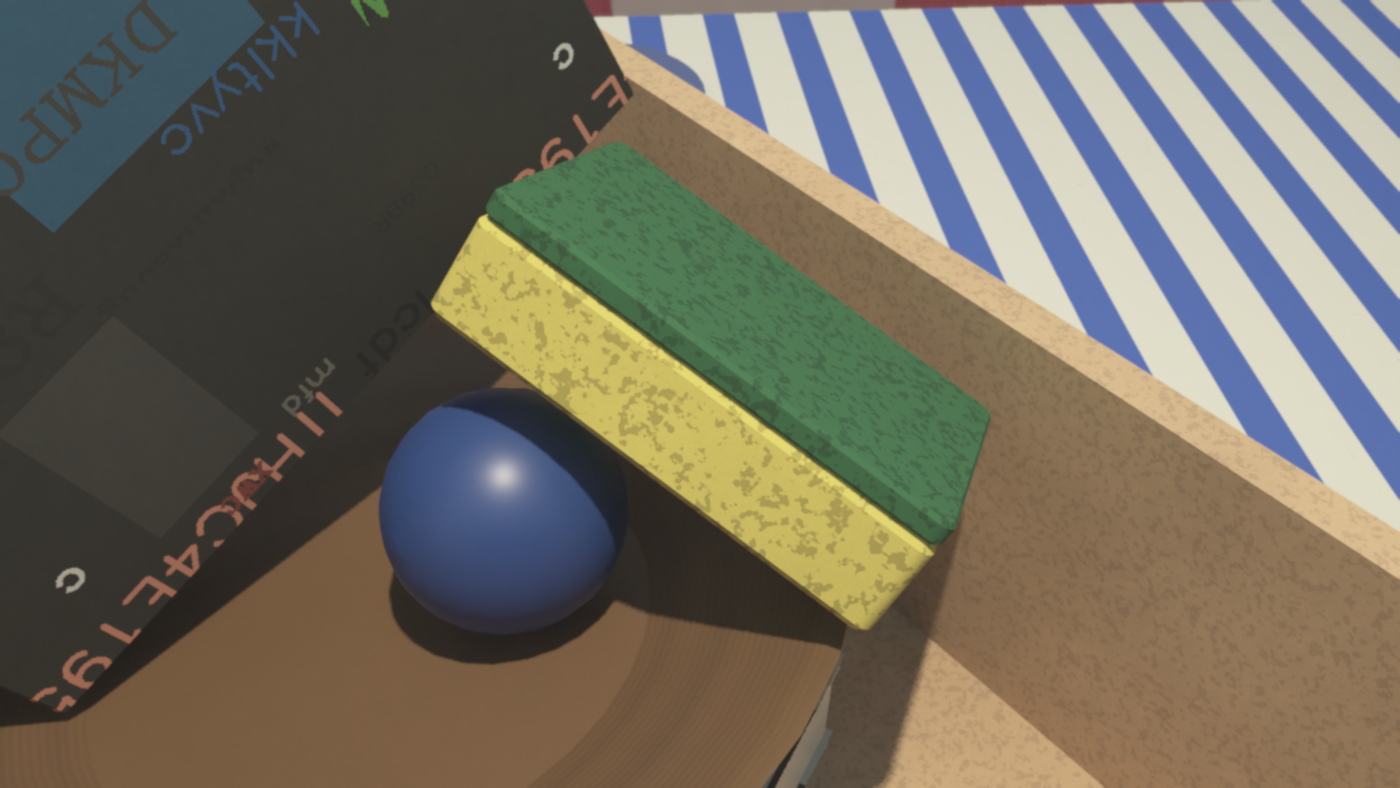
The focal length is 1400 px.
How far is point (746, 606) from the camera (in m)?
0.311
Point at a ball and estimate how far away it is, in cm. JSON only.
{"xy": [502, 512], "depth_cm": 29.1}
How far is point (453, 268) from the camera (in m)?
0.278
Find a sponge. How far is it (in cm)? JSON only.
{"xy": [720, 374], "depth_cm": 26.7}
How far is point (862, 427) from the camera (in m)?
0.277
